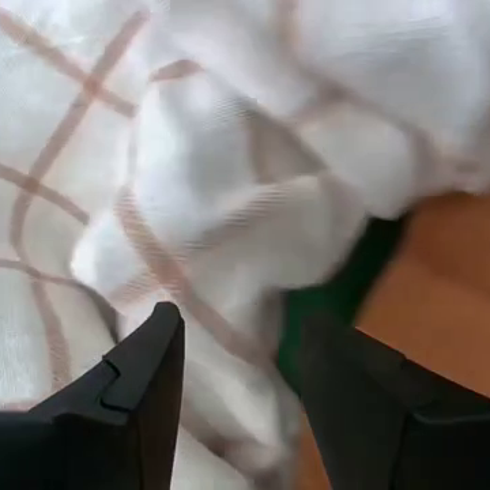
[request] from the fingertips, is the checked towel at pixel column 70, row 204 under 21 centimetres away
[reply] yes
